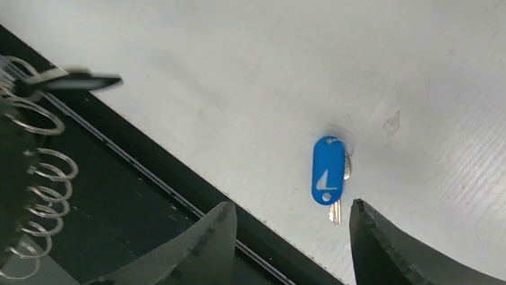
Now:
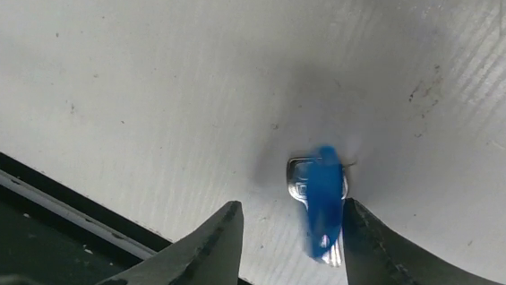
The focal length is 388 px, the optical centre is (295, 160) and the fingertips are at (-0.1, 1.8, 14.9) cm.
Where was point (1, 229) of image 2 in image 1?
[117, 188]
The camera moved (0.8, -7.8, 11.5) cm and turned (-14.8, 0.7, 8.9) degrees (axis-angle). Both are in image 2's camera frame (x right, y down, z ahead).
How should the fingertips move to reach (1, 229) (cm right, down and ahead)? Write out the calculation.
Match in image 1: (117, 188)
Lens distortion: small
With the camera's turn undone = (117, 188) rotated by (14.8, -0.7, -8.9) degrees = (109, 115)
Parallax in y = 115 - 229 = -114 px
Pixels from centre = 115 - 160 = -45 px
Depth = (focal length * move down - pixels from centre * move ahead) / parallax = (388 * (-7.8) - (-45) * 11.5) / (-114) = (-3026.4 - (-517.5)) / (-114) = -2508.9 / (-114) = 22.0 cm
Right of the camera: about -16.9 cm
Down from the camera: about 4.0 cm
From the fingertips = (right, down, depth) - fingertips = (-16.9, 4.0, 22.0) - (-0.1, 1.8, 14.9) = (-16.8, 2.2, 7.1) cm
If I closed now, would that point be between the fingertips? no
